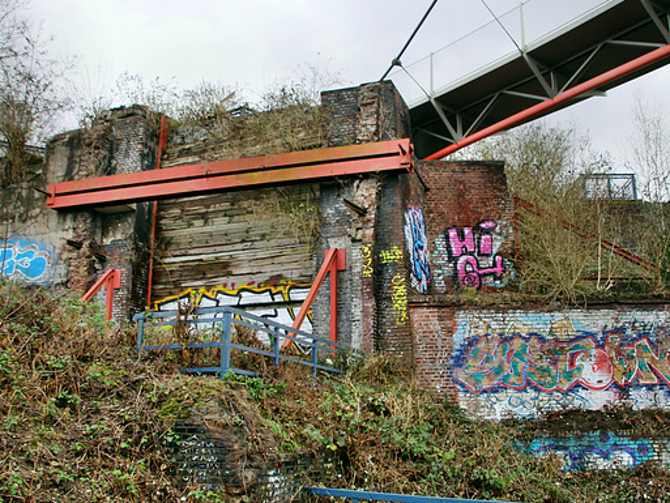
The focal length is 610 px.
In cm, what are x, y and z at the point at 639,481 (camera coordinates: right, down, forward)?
(468, 353, 929)

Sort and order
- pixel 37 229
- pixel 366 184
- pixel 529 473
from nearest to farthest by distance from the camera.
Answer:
1. pixel 529 473
2. pixel 366 184
3. pixel 37 229

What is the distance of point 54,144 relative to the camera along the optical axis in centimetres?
1469

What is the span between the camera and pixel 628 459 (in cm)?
953

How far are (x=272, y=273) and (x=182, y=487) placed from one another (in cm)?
741

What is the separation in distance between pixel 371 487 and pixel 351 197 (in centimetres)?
591

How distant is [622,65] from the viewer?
12.7m

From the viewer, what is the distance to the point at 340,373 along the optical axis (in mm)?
9798

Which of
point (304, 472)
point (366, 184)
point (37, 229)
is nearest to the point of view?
point (304, 472)

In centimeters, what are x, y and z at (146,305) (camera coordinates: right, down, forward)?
(-413, 118, 1370)

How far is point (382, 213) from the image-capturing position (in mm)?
11658

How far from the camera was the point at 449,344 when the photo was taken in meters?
10.6

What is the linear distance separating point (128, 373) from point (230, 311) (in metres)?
1.30

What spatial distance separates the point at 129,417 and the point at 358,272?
19.3ft

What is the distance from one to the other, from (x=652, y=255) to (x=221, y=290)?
920cm

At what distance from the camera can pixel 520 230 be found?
13.8 metres

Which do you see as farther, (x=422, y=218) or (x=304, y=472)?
(x=422, y=218)

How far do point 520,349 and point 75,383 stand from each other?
7.04m

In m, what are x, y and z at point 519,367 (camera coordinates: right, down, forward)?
(3.13, 1.97, 10.32)

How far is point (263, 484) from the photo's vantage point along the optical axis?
5.89m

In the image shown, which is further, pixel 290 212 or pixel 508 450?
pixel 290 212

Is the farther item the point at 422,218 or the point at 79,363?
the point at 422,218

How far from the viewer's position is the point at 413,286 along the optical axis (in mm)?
11621
